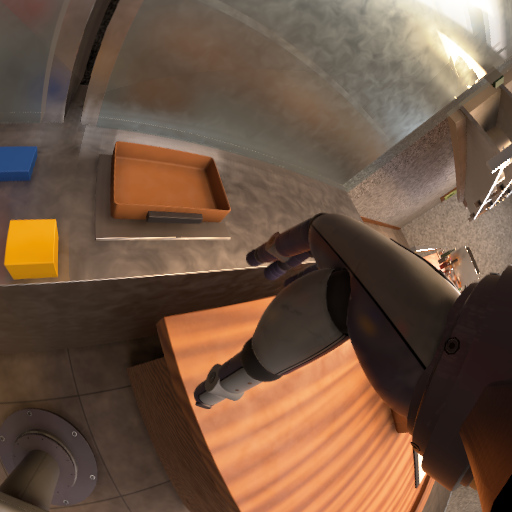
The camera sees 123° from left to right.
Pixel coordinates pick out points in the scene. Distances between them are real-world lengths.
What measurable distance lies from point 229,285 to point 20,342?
863 millimetres

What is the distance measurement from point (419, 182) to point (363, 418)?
419.7cm

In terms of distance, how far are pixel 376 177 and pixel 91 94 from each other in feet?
10.252

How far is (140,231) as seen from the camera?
443mm

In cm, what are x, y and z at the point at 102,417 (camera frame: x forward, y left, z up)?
(82.5, 77.2, -81.3)

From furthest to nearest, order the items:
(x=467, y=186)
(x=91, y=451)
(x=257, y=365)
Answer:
(x=467, y=186) > (x=91, y=451) > (x=257, y=365)

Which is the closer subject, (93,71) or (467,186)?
(93,71)

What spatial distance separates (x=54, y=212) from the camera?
342 mm

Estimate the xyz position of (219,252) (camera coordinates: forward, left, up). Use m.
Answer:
(0.556, 0.086, 0.008)

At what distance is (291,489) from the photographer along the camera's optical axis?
265 millimetres

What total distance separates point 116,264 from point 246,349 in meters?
0.382

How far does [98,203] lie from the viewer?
0.406m

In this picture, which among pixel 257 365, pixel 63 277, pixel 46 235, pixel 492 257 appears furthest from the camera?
pixel 492 257

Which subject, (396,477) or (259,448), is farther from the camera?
(396,477)

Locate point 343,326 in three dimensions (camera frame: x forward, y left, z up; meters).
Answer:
(0.077, -0.031, -0.025)

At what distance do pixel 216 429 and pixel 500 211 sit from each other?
7.973 meters

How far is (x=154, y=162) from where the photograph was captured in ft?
1.693

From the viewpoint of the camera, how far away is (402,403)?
4.8 centimetres

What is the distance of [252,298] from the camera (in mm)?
1043

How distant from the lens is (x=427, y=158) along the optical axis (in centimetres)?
257.8

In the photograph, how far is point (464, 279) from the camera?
2.677 meters

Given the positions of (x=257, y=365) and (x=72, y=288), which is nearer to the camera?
(x=257, y=365)

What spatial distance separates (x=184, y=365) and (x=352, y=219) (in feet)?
0.949
